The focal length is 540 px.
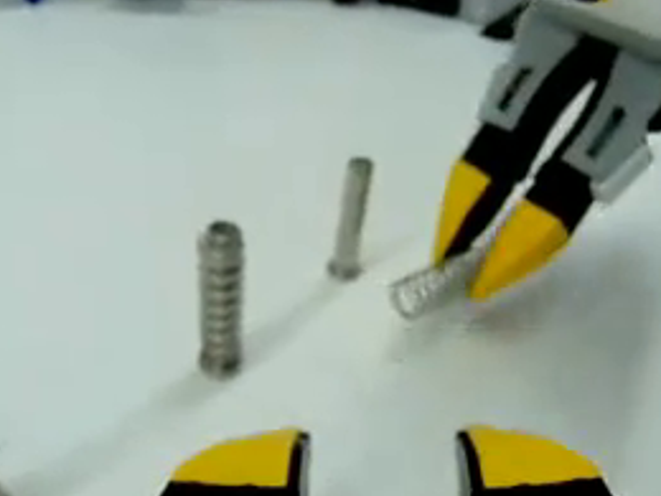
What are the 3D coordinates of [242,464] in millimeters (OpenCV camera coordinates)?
(-17, 41, 95)

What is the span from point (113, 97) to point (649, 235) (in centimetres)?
45.7

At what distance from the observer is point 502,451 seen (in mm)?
95

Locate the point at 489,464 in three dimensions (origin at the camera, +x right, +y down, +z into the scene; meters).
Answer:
(0.028, 0.041, 0.091)

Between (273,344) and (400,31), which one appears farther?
(400,31)

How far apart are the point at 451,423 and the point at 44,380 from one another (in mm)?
147

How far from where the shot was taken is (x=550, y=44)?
217mm

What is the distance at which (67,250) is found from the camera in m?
0.241

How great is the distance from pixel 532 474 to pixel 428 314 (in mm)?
159

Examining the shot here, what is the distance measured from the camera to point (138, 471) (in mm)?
150

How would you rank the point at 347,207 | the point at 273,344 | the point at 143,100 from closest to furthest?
the point at 273,344, the point at 347,207, the point at 143,100

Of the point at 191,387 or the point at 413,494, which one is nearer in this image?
the point at 413,494

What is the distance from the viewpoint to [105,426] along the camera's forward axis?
0.162 meters

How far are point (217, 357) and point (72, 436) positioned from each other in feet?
0.197

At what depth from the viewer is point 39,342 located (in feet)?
0.614

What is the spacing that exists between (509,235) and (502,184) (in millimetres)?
30

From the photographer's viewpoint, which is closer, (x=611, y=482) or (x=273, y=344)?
(x=611, y=482)

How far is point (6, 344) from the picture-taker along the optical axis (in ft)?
0.593

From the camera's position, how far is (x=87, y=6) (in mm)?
914

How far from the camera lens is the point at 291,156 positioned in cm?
38.0

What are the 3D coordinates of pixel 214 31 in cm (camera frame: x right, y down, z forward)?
(-18.8, -33.5, 79.0)

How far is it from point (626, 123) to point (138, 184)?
26.5cm

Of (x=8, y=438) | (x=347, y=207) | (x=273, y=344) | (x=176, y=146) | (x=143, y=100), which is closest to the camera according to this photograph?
(x=8, y=438)
